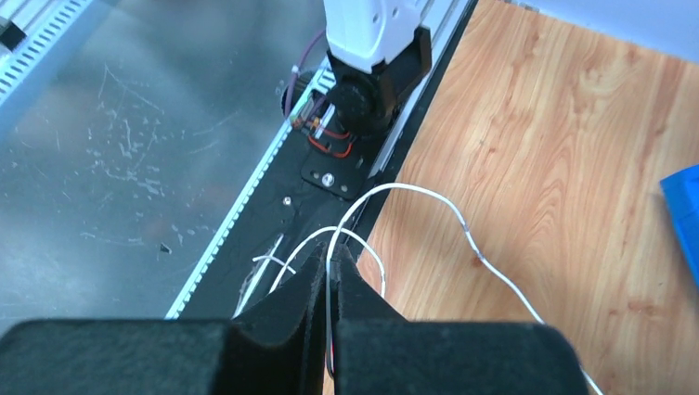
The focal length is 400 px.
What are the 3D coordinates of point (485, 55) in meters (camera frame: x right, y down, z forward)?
(0.173, -0.180, 0.505)

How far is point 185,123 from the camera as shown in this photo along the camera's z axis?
0.48 metres

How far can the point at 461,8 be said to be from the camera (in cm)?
53.0

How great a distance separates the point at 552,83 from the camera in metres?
0.49

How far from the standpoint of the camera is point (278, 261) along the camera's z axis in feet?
1.39

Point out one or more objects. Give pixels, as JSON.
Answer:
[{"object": "wire", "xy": [406, 186]}]

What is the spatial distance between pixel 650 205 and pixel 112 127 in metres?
0.63

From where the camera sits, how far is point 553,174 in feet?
1.48

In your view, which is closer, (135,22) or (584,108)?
(584,108)

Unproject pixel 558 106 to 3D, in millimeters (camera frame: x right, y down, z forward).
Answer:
(251, -110, 478)

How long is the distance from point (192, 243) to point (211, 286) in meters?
0.05

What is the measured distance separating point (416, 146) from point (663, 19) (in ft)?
1.19

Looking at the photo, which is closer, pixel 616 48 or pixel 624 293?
pixel 624 293

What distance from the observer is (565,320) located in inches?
15.69

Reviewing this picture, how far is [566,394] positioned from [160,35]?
60.8cm

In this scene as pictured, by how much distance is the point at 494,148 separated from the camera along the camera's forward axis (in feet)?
1.52

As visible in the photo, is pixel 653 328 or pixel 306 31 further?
pixel 306 31

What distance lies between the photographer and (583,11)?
0.54m
